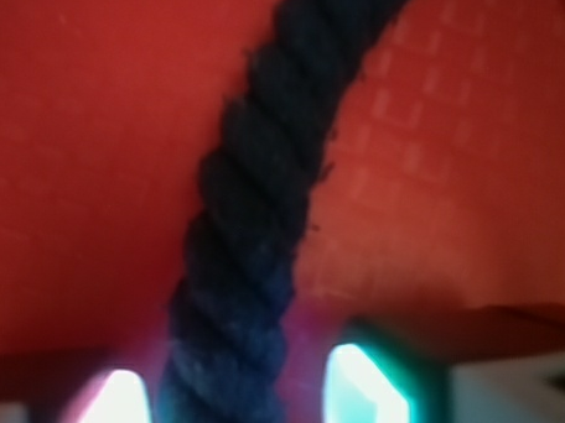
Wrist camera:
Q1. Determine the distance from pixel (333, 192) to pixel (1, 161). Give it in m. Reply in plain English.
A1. A straight line from pixel (333, 192) to pixel (1, 161) would be 0.062 metres long.

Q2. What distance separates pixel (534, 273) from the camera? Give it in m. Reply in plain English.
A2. Seen from the camera, pixel (534, 273) lies at a depth of 0.080 metres.

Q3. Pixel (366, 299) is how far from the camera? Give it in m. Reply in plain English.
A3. The camera's distance to pixel (366, 299) comes out to 0.074 metres.

